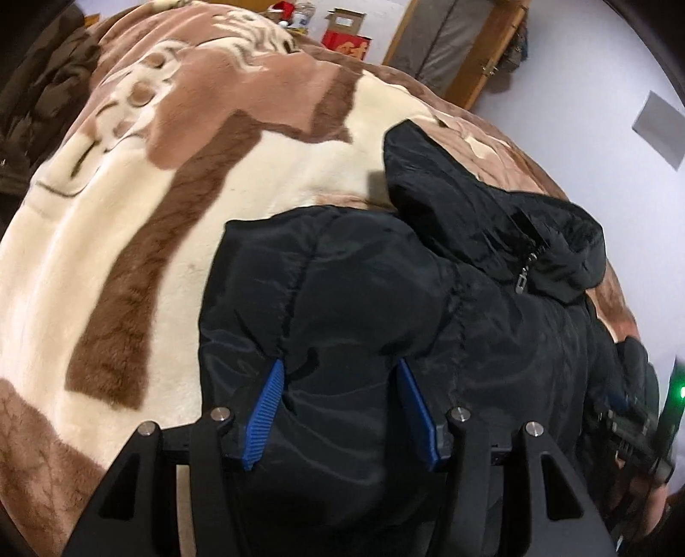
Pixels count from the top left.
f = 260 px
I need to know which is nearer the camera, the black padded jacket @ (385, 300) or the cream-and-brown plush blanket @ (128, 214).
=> the black padded jacket
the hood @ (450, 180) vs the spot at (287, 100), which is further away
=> the spot at (287, 100)
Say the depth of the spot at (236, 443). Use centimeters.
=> about 6.3 centimeters
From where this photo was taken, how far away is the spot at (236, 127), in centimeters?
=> about 27.3 centimeters
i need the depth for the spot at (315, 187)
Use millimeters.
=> about 251 millimeters
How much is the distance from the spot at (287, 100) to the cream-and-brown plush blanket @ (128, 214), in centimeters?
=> about 27.5 centimeters
